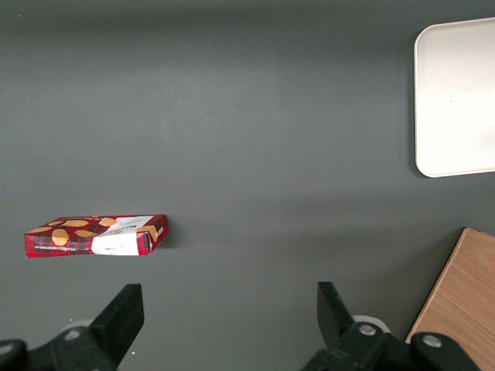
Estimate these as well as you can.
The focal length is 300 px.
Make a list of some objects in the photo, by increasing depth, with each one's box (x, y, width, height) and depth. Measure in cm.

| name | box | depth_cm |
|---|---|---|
| red cookie box | [24, 214, 144, 44] | 46.6 |
| brown wooden board | [407, 228, 88, 143] | 52.4 |
| white plastic tray | [415, 18, 80, 159] | 52.9 |

